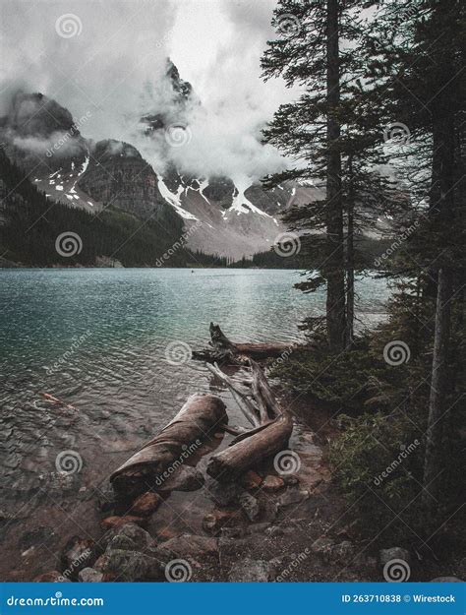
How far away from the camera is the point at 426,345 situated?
7.48 m

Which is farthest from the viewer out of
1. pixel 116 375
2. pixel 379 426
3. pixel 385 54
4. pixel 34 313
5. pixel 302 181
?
pixel 34 313

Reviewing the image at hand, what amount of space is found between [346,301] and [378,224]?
2820mm

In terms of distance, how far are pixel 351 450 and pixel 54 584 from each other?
5166 millimetres

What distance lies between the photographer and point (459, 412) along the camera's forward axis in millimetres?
5488

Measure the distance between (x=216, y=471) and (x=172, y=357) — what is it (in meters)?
12.2

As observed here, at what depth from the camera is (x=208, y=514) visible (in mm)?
6789

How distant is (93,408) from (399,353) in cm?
1022

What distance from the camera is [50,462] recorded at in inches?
351

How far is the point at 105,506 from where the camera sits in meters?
7.15

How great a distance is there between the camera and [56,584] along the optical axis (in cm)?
445

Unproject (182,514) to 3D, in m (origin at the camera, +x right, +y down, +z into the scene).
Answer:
(-1.02, 4.16, 6.90)

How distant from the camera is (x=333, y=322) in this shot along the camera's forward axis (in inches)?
489

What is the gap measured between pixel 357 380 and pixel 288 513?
515 cm

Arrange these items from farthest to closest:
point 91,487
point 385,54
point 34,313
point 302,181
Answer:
1. point 34,313
2. point 302,181
3. point 91,487
4. point 385,54

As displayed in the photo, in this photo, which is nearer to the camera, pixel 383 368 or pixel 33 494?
pixel 33 494

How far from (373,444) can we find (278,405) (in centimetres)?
485

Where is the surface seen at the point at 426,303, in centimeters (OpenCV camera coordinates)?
(420, -9, 745)

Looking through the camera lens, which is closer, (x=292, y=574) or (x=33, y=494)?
(x=292, y=574)

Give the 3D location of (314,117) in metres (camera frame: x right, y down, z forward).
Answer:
(2.79, -6.52, 11.78)

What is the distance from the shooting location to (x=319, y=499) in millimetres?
6922

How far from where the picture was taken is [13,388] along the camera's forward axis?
46.2ft

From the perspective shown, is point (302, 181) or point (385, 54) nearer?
point (385, 54)
